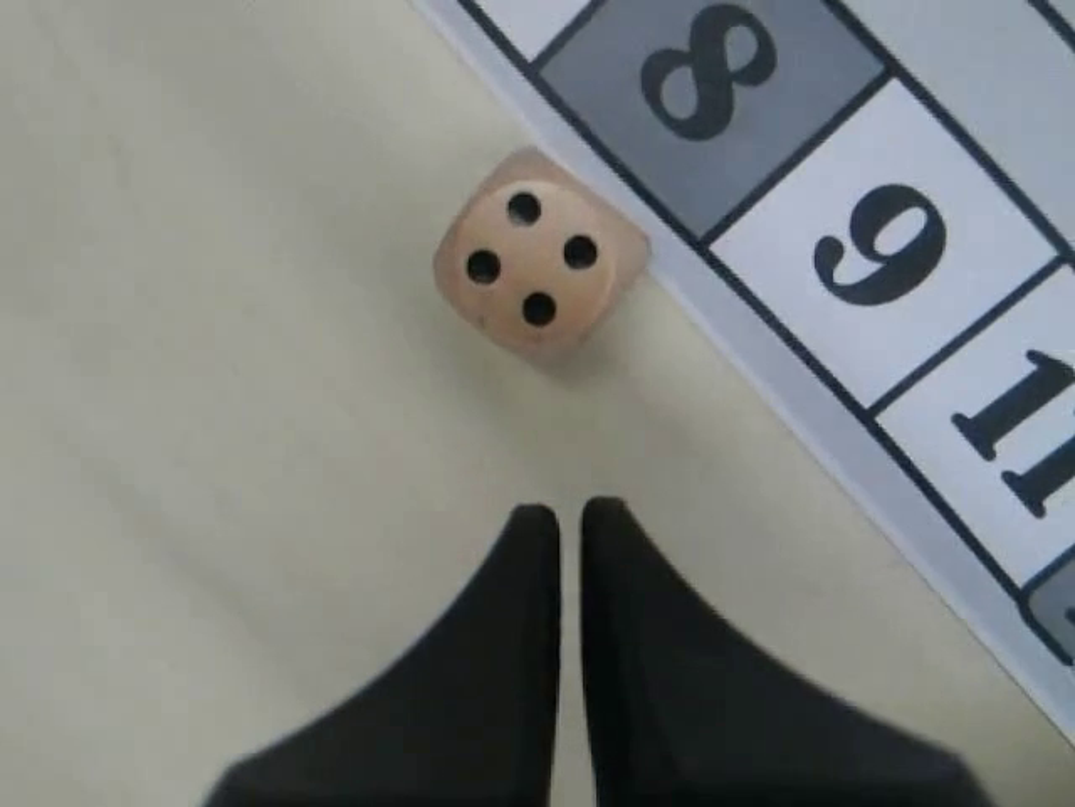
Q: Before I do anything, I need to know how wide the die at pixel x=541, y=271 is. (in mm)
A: Probably around 30 millimetres.
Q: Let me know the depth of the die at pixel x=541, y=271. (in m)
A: Its depth is about 0.136 metres.
